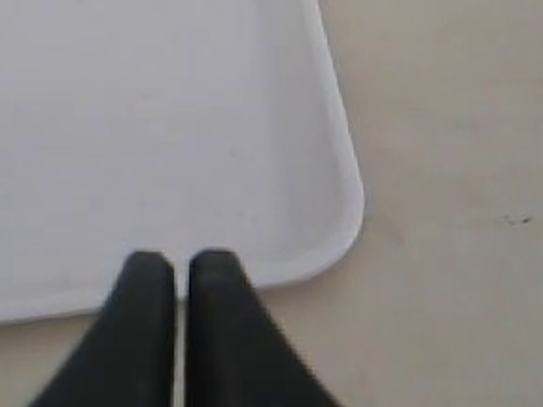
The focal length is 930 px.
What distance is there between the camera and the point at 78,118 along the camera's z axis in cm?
35.2

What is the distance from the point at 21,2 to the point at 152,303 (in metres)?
0.328

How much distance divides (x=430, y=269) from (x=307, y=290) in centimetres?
3.8

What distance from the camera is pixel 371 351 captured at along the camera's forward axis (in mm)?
286

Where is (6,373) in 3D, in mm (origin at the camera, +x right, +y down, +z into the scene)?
(-82, 52, 292)

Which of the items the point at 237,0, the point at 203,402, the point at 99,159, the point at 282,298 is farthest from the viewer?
the point at 237,0

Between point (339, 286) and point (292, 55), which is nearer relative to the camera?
point (339, 286)

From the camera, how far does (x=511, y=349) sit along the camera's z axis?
0.282 meters

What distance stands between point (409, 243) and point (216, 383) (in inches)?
8.79

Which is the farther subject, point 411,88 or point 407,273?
point 411,88

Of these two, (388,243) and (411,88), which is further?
(411,88)

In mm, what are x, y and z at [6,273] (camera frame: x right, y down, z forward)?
(-88, 23, 312)

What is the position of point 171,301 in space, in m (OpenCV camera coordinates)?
(-0.011, 0.011, 0.104)

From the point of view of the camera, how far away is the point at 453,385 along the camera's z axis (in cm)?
27.7

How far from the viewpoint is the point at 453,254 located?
11.91 inches

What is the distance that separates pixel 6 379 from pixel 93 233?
2.16 inches

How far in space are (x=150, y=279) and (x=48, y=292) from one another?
0.208 meters

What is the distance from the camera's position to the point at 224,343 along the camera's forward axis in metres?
0.095

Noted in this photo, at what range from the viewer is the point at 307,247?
30.6cm

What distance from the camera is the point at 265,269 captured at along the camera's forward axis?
0.980 feet

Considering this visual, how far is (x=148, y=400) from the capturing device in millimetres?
84

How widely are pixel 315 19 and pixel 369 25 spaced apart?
0.083 ft

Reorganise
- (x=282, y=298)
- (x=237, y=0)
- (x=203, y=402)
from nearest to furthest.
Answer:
(x=203, y=402) → (x=282, y=298) → (x=237, y=0)
